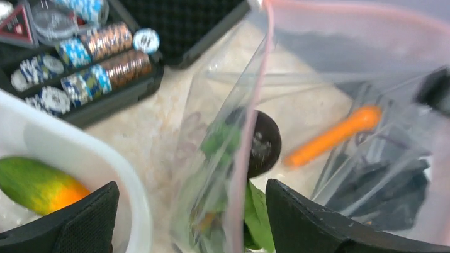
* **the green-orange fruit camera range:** 29.5 cm
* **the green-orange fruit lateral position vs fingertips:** left by 17.2 cm
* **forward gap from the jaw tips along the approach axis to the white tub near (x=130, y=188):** 4.8 cm
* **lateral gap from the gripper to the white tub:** left by 5.6 cm
